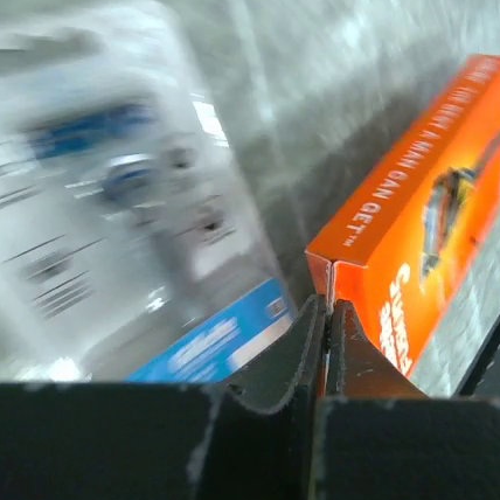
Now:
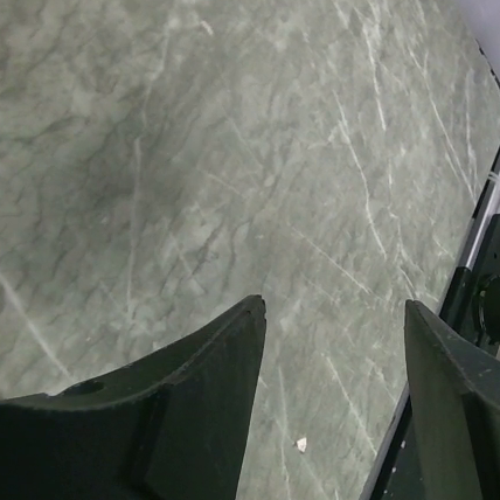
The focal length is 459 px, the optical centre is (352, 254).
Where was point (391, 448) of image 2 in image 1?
[492, 342]
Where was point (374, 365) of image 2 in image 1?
[494, 262]
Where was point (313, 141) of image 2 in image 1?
[493, 22]
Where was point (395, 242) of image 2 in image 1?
out of view
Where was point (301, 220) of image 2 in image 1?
hidden
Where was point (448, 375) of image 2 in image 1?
on the gripper
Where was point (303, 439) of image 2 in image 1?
hidden
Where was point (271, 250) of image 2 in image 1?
hidden
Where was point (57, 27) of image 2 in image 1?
out of view
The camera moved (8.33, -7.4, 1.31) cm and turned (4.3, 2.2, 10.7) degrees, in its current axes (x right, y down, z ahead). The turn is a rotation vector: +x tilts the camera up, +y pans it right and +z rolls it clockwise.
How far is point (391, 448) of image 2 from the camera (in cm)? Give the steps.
Same point in image 1: (492, 342)
Lens distortion: small
With the camera's turn undone = (492, 342) rotated by (-4.3, -2.2, -10.7) degrees = (492, 351)
Parallax in x = 492 - 391 = 101 px
Pixels from centre = 492 - 352 = 140 px
Depth = (focal length * move right - pixels from centre * move ahead) / parallax = (459 * 8.33 - 140 * 1.31) / 101 = (3823.47 - 183.4) / 101 = 3640.07 / 101 = 36.0 cm
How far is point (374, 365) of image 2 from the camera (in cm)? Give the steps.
Same point in image 1: (494, 262)
Lens distortion: small
With the camera's turn undone = (494, 262) rotated by (-4.3, -2.2, -10.7) degrees = (477, 271)
Parallax in x = 477 - 374 = 103 px
Pixels from centre = 477 - 352 = 125 px
Depth = (focal length * move right - pixels from centre * move ahead) / parallax = (459 * 8.33 - 125 * 1.31) / 103 = (3823.47 - 163.75) / 103 = 3659.72 / 103 = 35.5 cm
